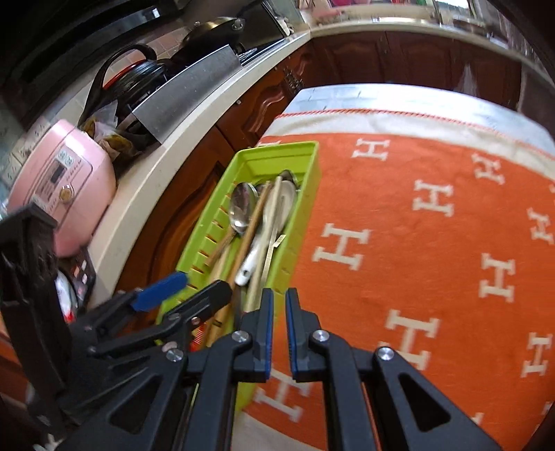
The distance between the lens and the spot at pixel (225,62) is 382 millimeters.
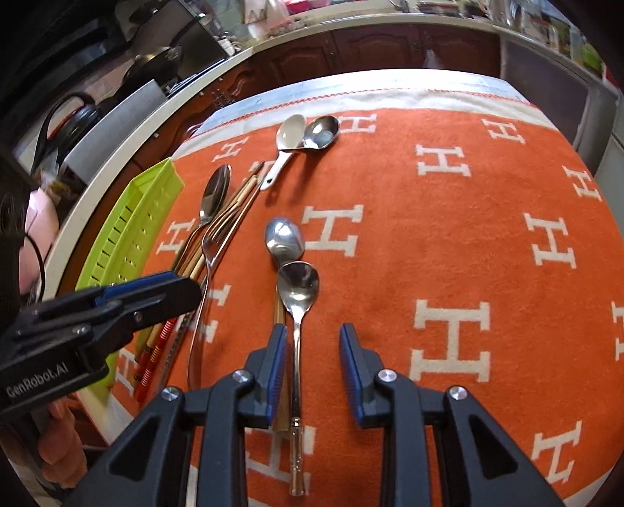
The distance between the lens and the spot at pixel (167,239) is 233 millimeters.
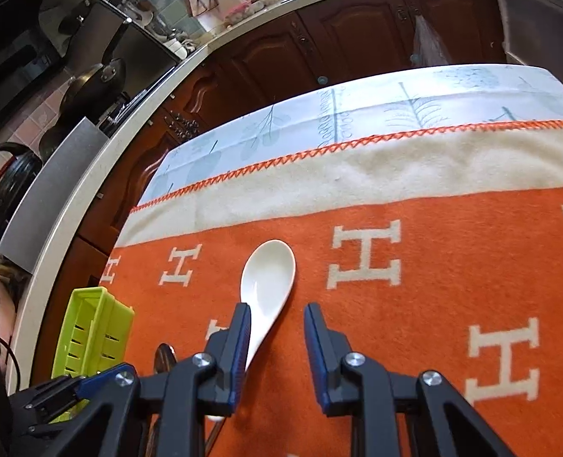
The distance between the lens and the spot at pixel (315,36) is 706 millimeters.
